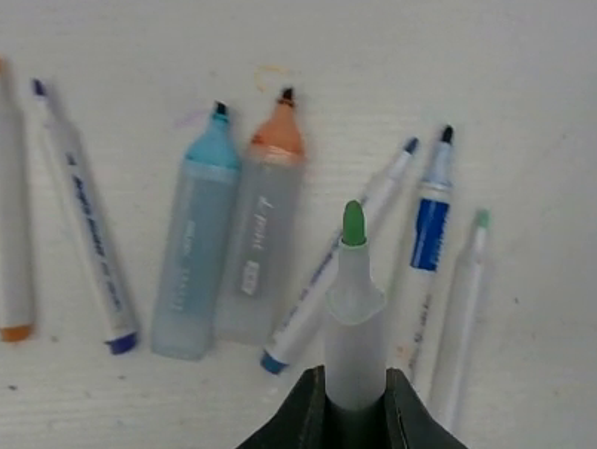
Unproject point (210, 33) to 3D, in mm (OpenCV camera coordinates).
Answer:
(-35, -76, 244)

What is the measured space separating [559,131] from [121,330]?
0.20 metres

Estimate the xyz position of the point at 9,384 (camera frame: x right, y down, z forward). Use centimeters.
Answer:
(-11.9, 6.7, 25.0)

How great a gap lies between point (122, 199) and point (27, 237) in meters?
0.04

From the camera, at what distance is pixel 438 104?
0.24 m

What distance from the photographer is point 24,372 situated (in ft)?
0.82

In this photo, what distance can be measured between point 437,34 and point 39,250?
0.18 m

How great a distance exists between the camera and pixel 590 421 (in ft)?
0.78

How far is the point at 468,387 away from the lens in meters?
0.24

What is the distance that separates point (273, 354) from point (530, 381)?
0.366 feet

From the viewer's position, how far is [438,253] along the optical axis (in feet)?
0.77

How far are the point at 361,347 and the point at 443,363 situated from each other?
0.409 feet

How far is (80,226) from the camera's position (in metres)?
0.24

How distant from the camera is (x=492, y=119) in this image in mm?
239

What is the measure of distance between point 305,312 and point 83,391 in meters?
0.10

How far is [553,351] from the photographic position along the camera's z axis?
0.24 m

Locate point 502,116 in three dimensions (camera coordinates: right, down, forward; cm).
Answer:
(8.5, -4.5, 23.9)

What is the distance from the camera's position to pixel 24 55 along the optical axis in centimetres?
24.7
